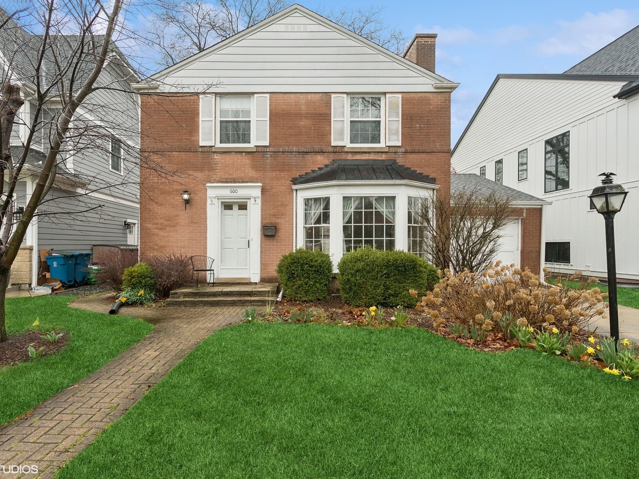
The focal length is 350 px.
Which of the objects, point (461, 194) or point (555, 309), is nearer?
point (555, 309)

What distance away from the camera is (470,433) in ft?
9.80

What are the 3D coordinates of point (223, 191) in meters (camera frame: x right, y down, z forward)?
(-2.65, -1.33, 9.69)

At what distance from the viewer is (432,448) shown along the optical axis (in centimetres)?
278

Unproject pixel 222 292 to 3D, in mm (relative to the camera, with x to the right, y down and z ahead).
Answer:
(-2348, 1262, 8417)

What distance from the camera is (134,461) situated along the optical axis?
2.53 meters

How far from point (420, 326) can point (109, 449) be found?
488cm

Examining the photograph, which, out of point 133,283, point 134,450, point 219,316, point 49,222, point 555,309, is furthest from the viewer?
point 49,222

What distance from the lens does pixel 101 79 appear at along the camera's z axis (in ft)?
42.8

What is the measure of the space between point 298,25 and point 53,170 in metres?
7.53

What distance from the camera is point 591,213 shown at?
42.0 ft

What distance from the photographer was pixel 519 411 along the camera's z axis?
336cm

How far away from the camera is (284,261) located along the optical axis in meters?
8.13

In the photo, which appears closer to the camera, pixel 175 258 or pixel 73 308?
pixel 73 308

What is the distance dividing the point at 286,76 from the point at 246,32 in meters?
1.59

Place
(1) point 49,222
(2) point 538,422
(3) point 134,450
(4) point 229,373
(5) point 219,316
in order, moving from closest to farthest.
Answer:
(3) point 134,450 < (2) point 538,422 < (4) point 229,373 < (5) point 219,316 < (1) point 49,222

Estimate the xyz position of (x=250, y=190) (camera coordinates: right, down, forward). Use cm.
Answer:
(-193, -135, 970)

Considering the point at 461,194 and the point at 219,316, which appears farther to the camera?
the point at 461,194

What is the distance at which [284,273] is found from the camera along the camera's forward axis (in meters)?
8.10

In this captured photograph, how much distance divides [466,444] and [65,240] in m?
13.0

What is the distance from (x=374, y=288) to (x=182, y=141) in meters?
6.62

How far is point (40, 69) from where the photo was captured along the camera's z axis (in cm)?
454

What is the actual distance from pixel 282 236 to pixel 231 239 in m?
1.46
